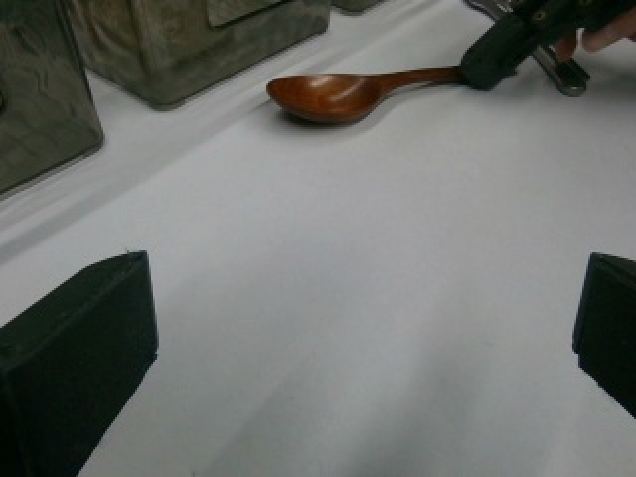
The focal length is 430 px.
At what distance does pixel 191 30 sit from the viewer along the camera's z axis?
0.689 ft

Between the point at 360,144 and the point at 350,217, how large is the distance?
0.052 meters

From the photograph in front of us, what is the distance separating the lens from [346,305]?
15.7 centimetres

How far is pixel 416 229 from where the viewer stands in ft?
0.606

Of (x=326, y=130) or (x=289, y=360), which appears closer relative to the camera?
(x=289, y=360)

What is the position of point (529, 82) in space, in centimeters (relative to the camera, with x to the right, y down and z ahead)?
(13.9, -10.2, 27.8)

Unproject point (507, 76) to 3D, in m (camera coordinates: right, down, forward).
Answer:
(0.125, -0.107, 0.280)

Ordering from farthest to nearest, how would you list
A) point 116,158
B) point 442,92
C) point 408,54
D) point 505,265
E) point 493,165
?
1. point 408,54
2. point 442,92
3. point 493,165
4. point 116,158
5. point 505,265

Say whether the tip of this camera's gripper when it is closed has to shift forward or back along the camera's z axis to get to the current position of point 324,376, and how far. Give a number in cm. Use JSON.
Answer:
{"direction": "forward", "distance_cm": 2.7}

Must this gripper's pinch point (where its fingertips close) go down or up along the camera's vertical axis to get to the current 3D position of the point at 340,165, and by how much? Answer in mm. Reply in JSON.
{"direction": "up", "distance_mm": 41}

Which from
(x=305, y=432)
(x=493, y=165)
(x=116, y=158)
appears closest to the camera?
(x=305, y=432)

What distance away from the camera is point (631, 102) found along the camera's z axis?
0.274 meters

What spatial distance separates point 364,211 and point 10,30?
14.5 cm

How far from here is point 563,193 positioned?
20.8cm

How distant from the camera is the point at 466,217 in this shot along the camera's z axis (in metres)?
0.192

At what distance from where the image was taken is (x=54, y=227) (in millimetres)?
169

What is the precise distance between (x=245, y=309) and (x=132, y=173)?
8.7 cm

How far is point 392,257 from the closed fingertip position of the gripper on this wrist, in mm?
64

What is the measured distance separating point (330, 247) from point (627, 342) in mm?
112

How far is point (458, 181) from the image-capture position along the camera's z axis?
207mm

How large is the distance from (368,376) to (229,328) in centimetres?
4.9

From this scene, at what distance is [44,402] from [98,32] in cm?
20.9

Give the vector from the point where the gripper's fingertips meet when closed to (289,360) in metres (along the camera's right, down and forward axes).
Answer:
(-0.022, 0.034, 0.029)

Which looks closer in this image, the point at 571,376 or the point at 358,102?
the point at 571,376

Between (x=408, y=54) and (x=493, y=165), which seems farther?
(x=408, y=54)

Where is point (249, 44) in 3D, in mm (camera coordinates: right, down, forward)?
(-39, -111, 246)

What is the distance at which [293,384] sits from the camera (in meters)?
0.137
